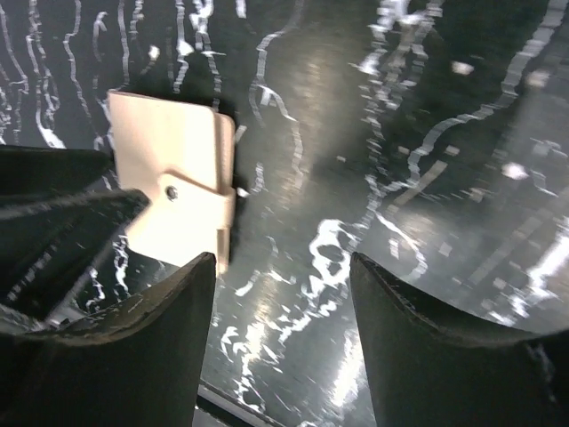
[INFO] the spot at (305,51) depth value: 6.2 in
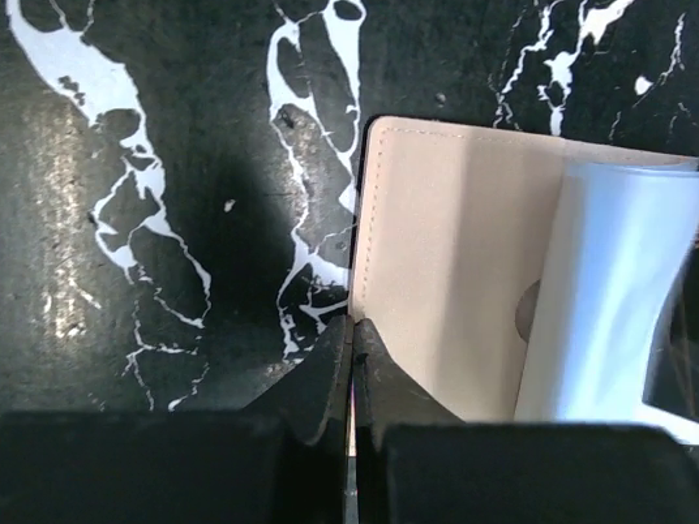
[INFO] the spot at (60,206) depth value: 4.8 in
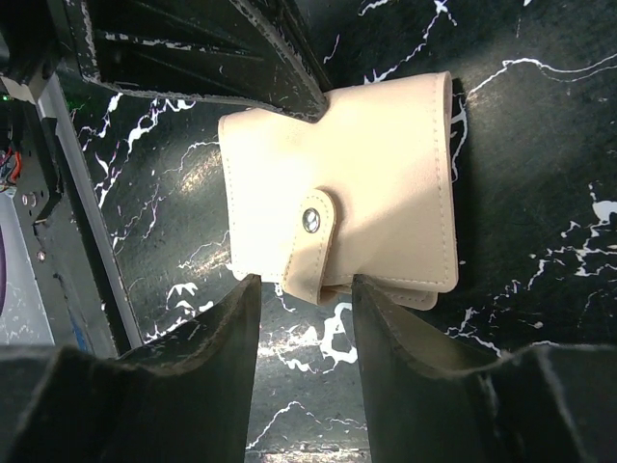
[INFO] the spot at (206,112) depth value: 7.9 in
